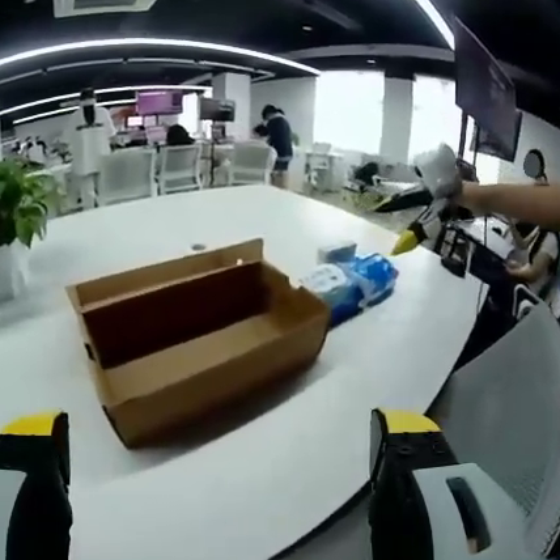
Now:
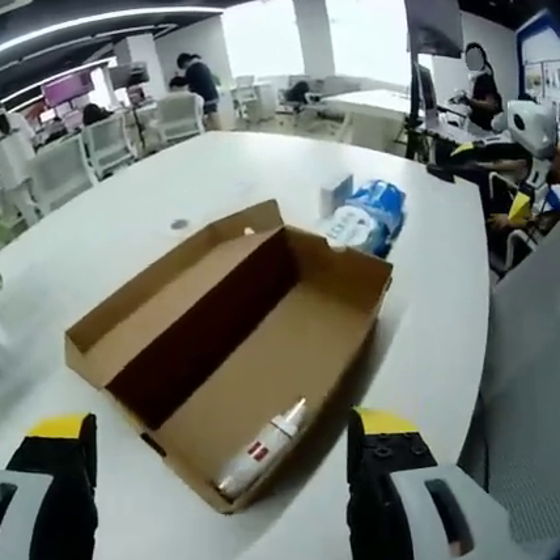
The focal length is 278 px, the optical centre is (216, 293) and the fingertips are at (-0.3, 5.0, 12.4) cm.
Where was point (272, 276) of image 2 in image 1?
[241, 297]
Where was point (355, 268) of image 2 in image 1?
[304, 307]
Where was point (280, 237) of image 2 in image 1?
[255, 268]
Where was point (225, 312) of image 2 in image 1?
[190, 306]
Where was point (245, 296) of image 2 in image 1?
[211, 301]
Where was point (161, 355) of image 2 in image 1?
[128, 314]
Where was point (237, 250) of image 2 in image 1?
[220, 269]
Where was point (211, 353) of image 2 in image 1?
[168, 334]
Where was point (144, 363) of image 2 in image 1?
[111, 315]
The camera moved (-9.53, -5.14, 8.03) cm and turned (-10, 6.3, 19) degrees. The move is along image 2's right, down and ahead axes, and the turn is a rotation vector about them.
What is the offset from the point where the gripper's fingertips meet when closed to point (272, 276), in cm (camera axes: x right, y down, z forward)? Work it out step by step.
Match in image 1: (241, 297)
Lens distortion: small
Corrected for the turn = (241, 297) rotated by (10, -6.3, -19) degrees = (203, 246)
Shift in x = 203 − 272 = -69 px
Pixels from centre = 203 − 216 = -13 px
Depth = (focal length × move right − pixels from centre × move ahead) / shift = (278 × (-9.53) − (-13) × 8.03) / (-69) = (-2649.34 − (-104.39)) / (-69) = -2544.95 / (-69) = 36.9 cm
Right of the camera ≈ 7.7 cm
Down from the camera ≈ -2.2 cm
From the fingertips = (right, down, depth) − fingertips = (7.7, -2.2, 36.9) − (-0.3, 5.0, 12.4) = (8.0, -7.2, 24.5) cm
Between the fingers? no
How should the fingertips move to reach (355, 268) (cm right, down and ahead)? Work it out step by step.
Match in image 1: (304, 307)
Lens distortion: too large to triangulate
Depth ≈ 30.4 cm
Right of the camera ≈ 16.8 cm
Down from the camera ≈ -2.9 cm
From the fingertips = (right, down, depth) − fingertips = (16.8, -2.9, 30.4) − (-0.3, 5.0, 12.4) = (17.1, -7.9, 18.0) cm
Between the fingers? no
